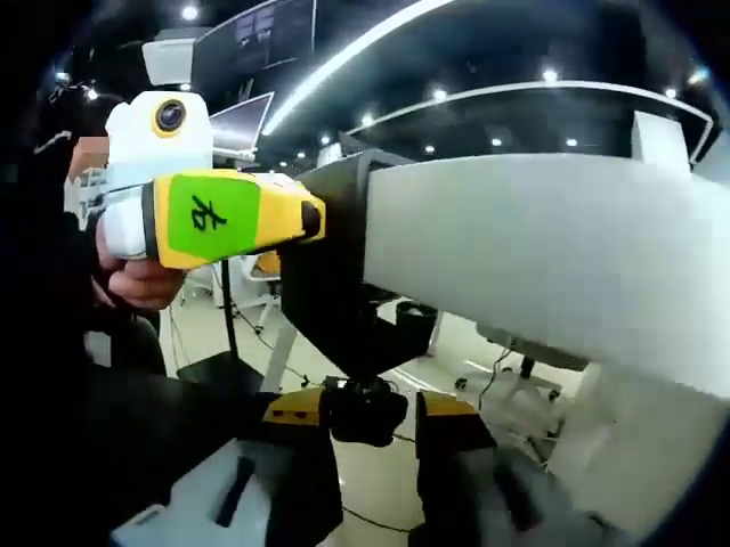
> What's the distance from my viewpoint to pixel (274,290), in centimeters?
Roughly 176.4 centimeters.
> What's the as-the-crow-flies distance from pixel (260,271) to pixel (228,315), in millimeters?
Roughly 705 millimeters.
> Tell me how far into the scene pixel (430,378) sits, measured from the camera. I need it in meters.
Roughly 1.175 meters.
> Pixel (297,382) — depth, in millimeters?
Roughly 1037 millimeters.
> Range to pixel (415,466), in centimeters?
Roughly 61.9 centimeters.
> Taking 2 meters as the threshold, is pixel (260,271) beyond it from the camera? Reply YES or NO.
NO.
